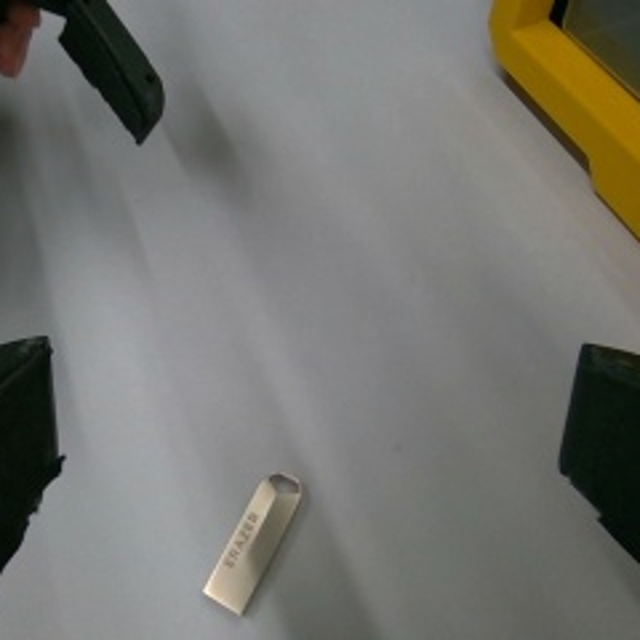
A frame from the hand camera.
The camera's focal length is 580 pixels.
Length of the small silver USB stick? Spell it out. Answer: four centimetres
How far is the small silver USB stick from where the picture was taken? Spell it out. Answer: sixteen centimetres
